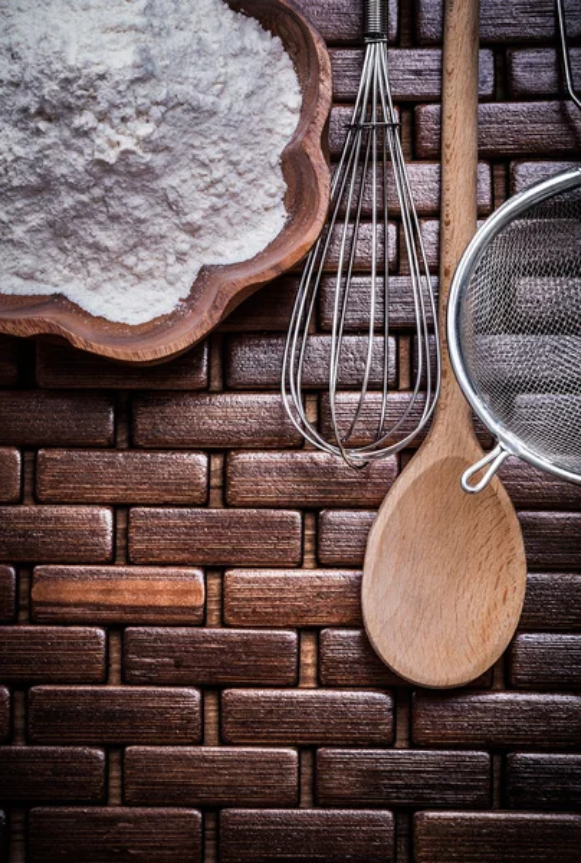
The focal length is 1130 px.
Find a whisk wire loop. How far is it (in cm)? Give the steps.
Location: (347, 259)
Opposite edges: (355, 466), (381, 0)
Apparent span = √((381 - 355)² + (466 - 0)²) = 467 px
Real span ≈ 17.5 cm
Distance from the camera = focal length × real span / apparent span = 1130 × 17.5 / 467 = 42.3 cm
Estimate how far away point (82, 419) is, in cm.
42.9
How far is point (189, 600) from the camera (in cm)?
42.6
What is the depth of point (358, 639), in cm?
42.4
